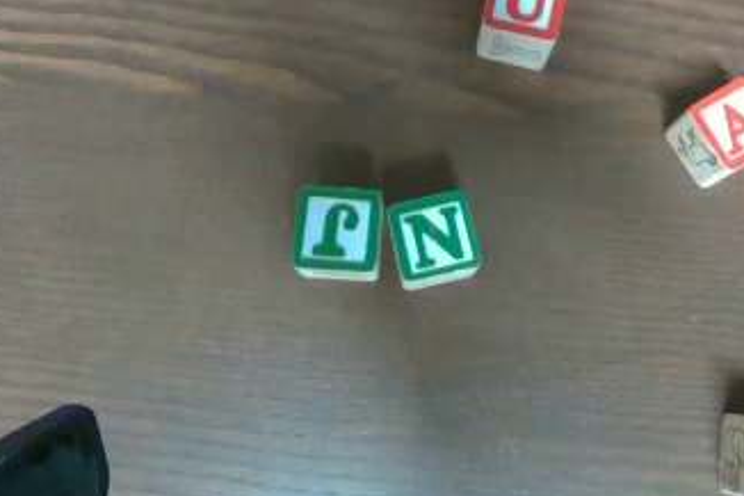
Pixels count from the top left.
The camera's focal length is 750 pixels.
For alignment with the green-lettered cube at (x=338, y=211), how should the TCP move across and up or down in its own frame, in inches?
1.7 inches to the left and 2.1 inches down
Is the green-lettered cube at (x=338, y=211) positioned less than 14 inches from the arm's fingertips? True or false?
true
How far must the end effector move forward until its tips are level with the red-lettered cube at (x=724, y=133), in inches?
7.7 inches
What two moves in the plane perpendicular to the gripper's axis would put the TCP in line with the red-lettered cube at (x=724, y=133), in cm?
10.1 centimeters to the right and 3.4 centimeters down
